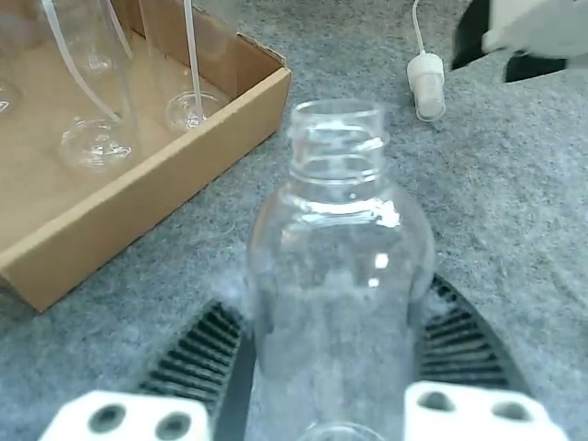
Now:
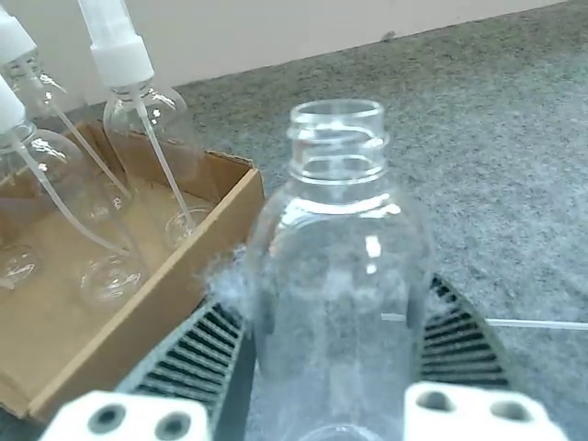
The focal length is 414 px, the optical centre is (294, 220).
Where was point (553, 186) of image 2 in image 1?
[569, 179]
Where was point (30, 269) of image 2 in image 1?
[4, 107]
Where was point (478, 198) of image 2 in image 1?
[496, 170]
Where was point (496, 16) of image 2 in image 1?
out of view
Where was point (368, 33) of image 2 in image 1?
out of view
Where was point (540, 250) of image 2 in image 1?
[541, 238]
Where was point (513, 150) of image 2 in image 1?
[541, 131]
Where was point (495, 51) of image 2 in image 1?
hidden
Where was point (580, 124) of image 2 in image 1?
out of view
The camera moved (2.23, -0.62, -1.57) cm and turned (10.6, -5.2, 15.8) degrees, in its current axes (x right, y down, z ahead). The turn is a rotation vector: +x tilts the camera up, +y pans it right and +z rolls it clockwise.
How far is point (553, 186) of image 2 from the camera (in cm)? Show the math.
Match in image 1: (569, 179)
Lens distortion: small
Corrected for the turn = (569, 179) rotated by (-10.6, 5.2, -15.8) degrees = (608, 172)
Parallax in x = 608 − 553 = 55 px
Pixels from centre = 608 − 294 = 314 px
Depth = (focal length × move right − pixels from centre × move ahead) / parallax = (414 × 2.23 − 314 × (-1.57)) / 55 = (923.22 − (-492.98)) / 55 = 1416.2 / 55 = 25.7 cm
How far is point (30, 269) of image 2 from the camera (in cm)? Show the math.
Match in image 1: (4, 107)
Lens distortion: small
Corrected for the turn = (4, 107) rotated by (-10.6, 5.2, -15.8) degrees = (52, 261)
Parallax in x = 52 − 30 = 22 px
Pixels from centre = 52 − 294 = -242 px
Depth = (focal length × move right − pixels from centre × move ahead) / parallax = (414 × 2.23 − (-242) × (-1.57)) / 22 = (923.22 − 379.94) / 22 = 543.28 / 22 = 24.7 cm
